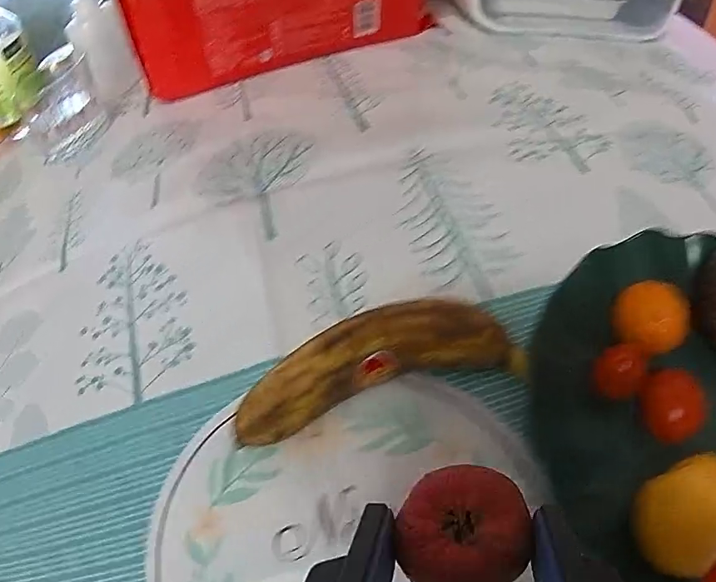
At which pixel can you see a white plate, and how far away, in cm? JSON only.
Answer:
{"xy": [259, 493], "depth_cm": 23.3}

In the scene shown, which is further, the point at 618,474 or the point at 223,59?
the point at 223,59

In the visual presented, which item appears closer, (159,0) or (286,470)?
(286,470)

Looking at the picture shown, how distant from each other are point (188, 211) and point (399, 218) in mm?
154

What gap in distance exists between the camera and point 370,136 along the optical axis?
389mm

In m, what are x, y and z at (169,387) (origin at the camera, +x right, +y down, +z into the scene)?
(-0.109, 0.050, 0.274)

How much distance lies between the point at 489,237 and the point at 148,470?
0.242 m

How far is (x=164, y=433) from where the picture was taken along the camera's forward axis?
0.258 meters

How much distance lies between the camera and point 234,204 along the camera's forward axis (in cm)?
35.7

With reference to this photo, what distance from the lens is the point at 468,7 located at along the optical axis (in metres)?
0.481

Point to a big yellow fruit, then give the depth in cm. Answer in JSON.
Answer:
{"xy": [692, 515], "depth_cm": 15.5}

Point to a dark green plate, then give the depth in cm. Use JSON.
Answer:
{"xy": [574, 427], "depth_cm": 21.7}

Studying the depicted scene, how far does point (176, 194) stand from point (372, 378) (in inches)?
9.14

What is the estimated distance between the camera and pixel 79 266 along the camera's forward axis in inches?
13.60

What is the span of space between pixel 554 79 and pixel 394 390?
0.348 m

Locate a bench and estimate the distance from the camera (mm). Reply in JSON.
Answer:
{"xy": [374, 177], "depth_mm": 357}

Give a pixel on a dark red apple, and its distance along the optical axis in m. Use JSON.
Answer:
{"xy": [462, 534], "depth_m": 0.102}

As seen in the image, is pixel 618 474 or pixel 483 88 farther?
pixel 483 88

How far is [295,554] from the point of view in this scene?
213 mm

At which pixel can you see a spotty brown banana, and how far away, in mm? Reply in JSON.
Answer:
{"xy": [374, 360], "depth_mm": 237}

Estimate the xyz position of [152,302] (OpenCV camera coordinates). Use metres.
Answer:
(-0.133, 0.003, 0.313)

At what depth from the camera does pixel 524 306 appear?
0.920 ft

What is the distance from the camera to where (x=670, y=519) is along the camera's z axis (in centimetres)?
16.0
